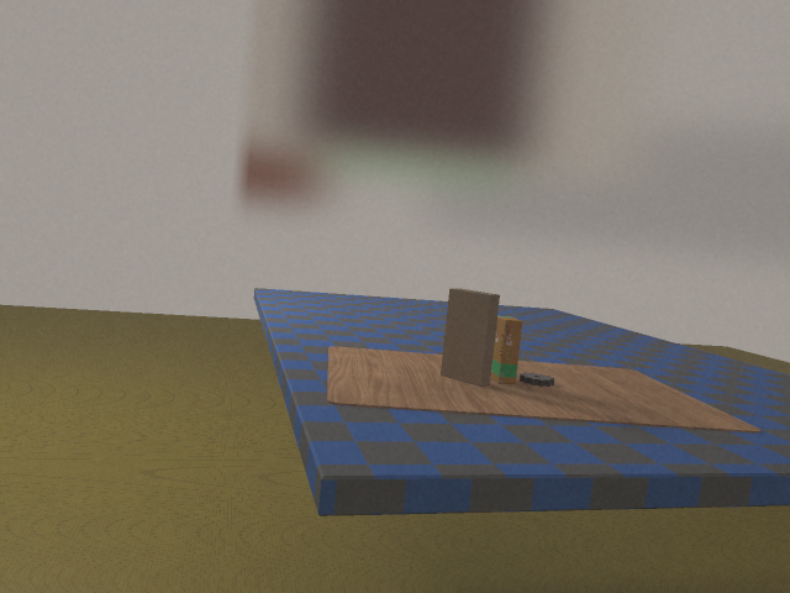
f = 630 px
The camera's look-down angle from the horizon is 6 degrees.
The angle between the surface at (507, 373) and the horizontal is 90 degrees.
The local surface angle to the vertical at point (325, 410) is 90 degrees.
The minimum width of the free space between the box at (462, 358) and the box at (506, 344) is 17 mm.
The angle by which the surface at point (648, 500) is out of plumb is 3 degrees.
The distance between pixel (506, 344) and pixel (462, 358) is 54 mm.
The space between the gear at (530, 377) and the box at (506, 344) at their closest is 13 mm.
